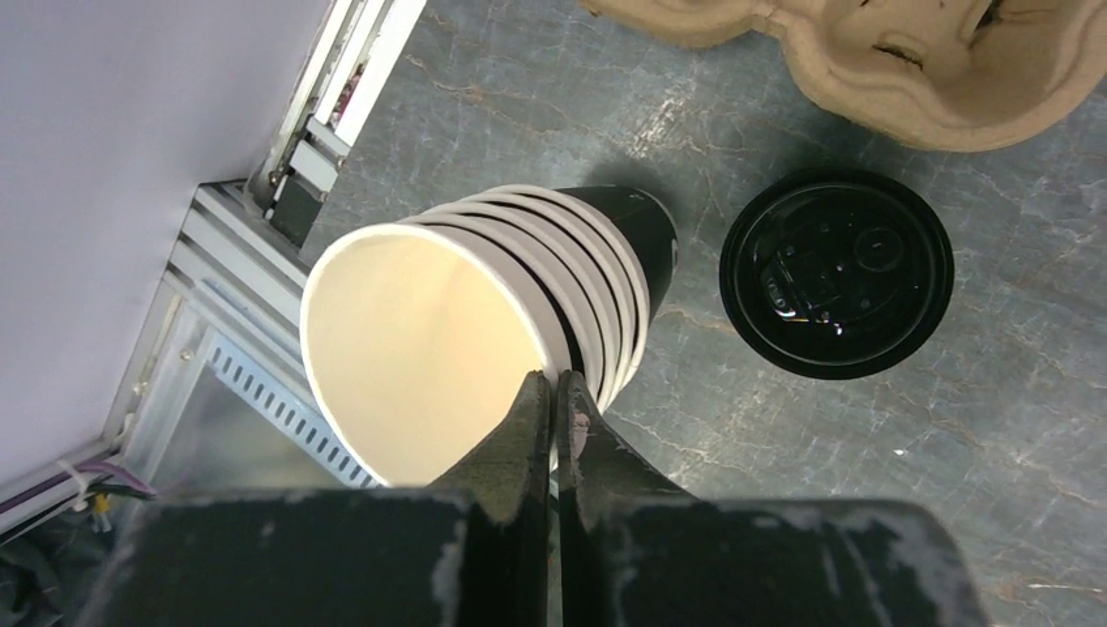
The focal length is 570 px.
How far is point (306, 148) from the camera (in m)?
0.387
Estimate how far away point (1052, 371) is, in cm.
28.7
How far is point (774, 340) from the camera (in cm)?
25.6
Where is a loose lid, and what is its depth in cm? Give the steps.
Pixel: (836, 273)
Opposite edges: (836, 170), (836, 379)
Size in the image = 379 - 170 = 209 px
Real size ≈ 8.8 cm
Distance = focal length · real size / size in the image = 570 · 8.8 / 209 = 24.0 cm
